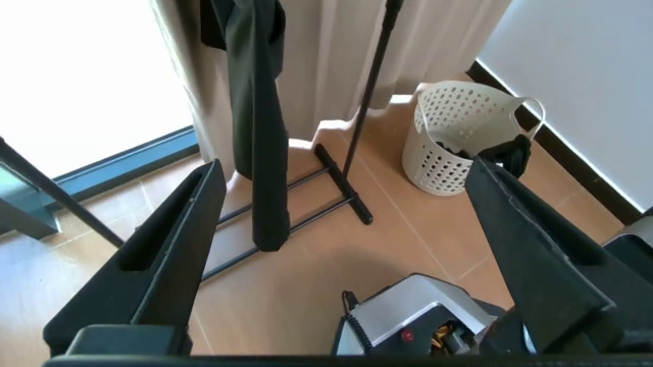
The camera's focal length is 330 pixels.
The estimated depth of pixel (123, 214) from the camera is 123.7 centimetres.
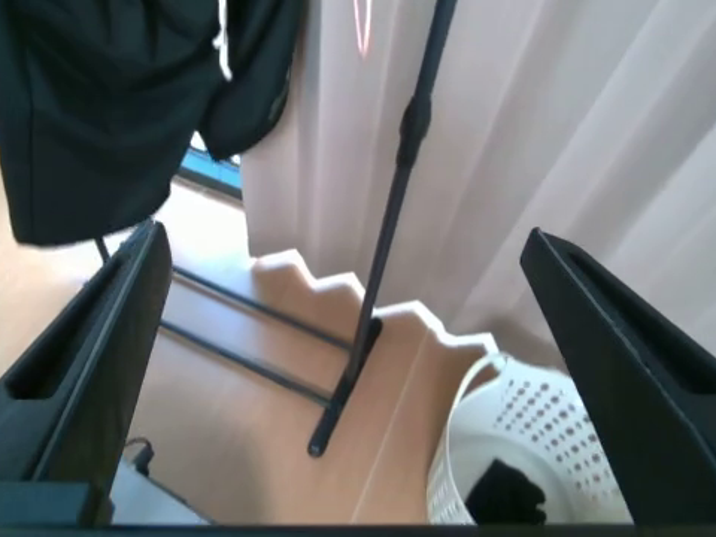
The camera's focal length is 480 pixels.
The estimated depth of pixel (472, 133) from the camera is 89.4 centimetres.
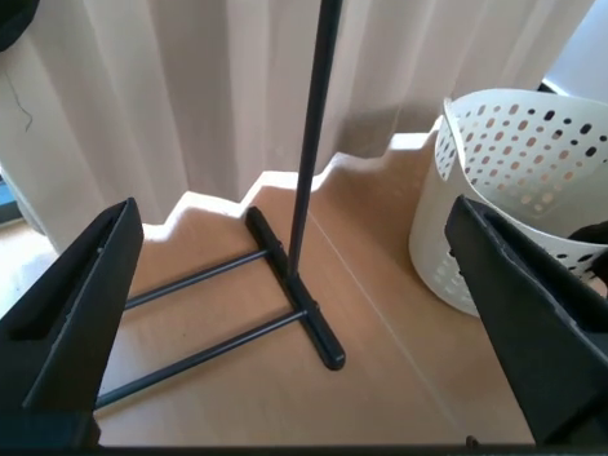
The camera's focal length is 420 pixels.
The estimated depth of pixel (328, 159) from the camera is 110.2 centimetres.
